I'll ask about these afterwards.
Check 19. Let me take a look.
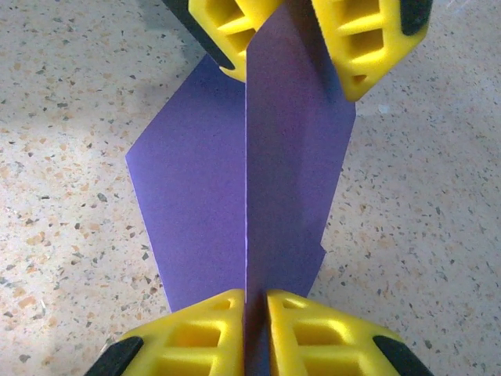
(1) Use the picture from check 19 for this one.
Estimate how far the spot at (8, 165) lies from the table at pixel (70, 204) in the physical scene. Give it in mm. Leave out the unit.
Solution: 28
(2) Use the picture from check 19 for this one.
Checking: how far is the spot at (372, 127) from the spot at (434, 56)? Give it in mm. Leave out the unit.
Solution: 122
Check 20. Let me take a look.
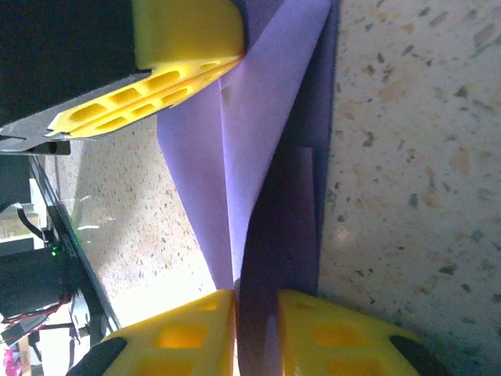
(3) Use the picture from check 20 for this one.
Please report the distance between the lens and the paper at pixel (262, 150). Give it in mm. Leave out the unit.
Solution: 91
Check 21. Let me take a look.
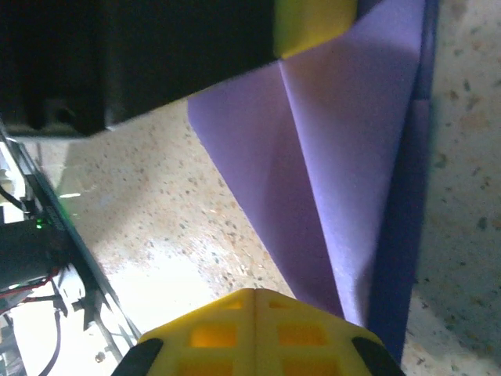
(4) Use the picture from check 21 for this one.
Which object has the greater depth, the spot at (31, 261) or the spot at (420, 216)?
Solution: spot at (31, 261)
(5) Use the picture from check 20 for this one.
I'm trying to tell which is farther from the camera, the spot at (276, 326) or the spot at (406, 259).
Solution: spot at (276, 326)
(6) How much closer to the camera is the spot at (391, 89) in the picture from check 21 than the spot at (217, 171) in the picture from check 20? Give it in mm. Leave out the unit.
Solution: 34
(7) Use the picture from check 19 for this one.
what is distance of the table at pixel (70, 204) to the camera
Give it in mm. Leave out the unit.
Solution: 116
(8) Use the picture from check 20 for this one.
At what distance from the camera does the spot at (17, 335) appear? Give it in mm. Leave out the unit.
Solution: 304
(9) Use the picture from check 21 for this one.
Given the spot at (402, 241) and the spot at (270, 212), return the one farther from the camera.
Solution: spot at (270, 212)
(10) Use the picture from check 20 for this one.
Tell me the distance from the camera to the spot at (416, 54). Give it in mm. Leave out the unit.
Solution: 63
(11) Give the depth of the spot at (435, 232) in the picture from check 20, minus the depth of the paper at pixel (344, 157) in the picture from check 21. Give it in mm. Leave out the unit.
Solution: -30
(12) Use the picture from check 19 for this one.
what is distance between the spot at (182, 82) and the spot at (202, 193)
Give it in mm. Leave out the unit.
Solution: 65
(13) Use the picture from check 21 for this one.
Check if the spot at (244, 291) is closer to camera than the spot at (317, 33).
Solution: no
